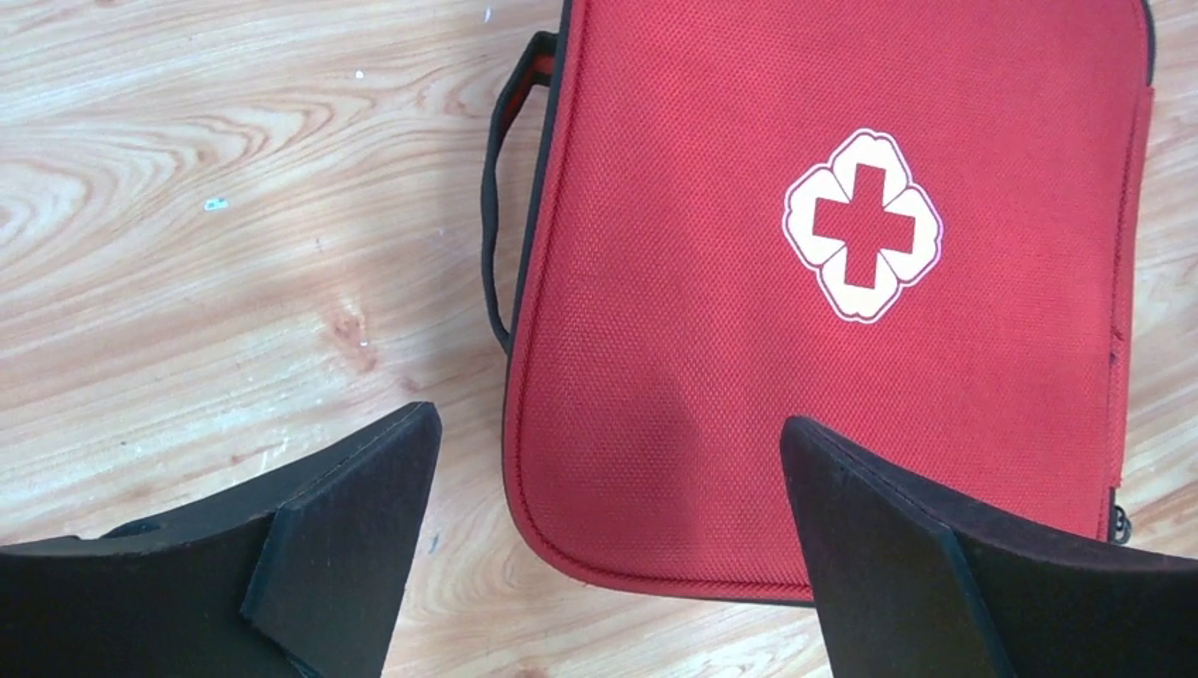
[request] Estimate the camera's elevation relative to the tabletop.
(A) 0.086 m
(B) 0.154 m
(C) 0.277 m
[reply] (C) 0.277 m
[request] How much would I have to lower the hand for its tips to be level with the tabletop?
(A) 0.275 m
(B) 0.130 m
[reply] (B) 0.130 m
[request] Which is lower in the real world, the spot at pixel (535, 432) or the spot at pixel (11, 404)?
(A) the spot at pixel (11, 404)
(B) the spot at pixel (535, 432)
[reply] (A) the spot at pixel (11, 404)
